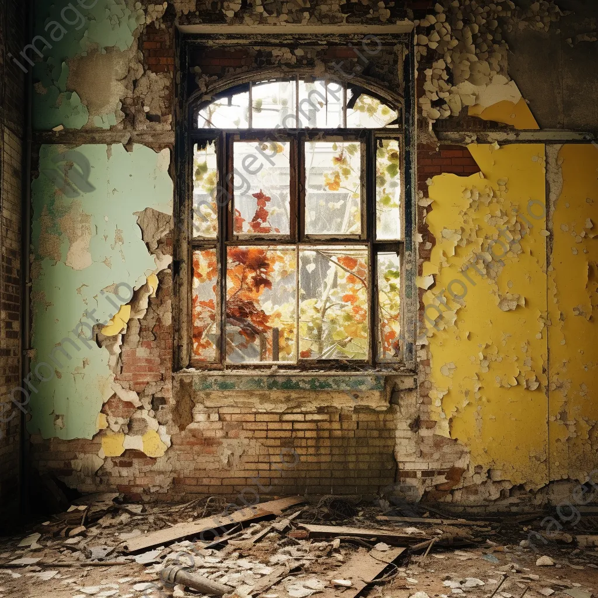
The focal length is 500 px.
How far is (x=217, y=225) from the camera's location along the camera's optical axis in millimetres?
3938

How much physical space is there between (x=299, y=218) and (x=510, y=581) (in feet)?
8.86

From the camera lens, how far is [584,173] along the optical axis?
3775 millimetres

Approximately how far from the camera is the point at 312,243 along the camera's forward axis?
391cm

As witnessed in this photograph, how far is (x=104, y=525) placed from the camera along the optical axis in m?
3.31

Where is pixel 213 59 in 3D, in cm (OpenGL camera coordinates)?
(-68, 189, -399)

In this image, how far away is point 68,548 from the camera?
3029 millimetres

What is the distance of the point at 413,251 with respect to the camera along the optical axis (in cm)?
387

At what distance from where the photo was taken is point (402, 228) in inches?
155

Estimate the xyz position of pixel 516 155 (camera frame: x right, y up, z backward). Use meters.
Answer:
(1.63, 1.08, -3.78)

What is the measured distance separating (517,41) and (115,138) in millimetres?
3108

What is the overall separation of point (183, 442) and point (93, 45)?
3037 millimetres

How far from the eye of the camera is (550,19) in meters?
3.82

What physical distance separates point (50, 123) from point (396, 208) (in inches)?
106

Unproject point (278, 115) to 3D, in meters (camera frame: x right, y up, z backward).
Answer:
(-0.16, 1.44, -3.98)

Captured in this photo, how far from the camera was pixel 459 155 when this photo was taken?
379 cm

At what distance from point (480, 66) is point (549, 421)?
269cm

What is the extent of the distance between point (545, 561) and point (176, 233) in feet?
10.6
